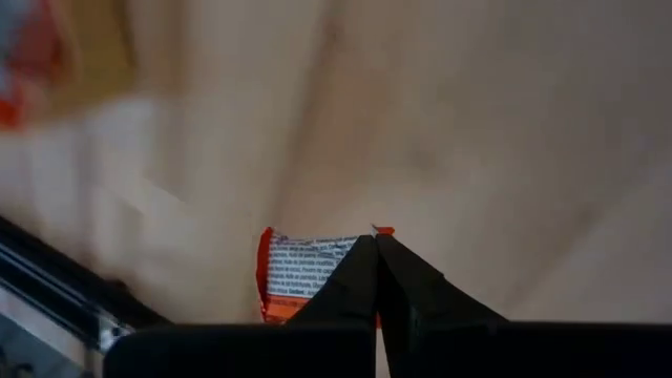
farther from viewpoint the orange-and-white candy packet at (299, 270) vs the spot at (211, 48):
The spot at (211, 48)
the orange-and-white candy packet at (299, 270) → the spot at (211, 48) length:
12.6 centimetres
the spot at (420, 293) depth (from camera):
6.8 centimetres
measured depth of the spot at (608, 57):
11.6 centimetres
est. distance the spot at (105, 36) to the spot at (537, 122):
21.3 centimetres
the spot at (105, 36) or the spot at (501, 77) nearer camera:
The spot at (501, 77)
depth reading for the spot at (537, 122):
13.1 centimetres
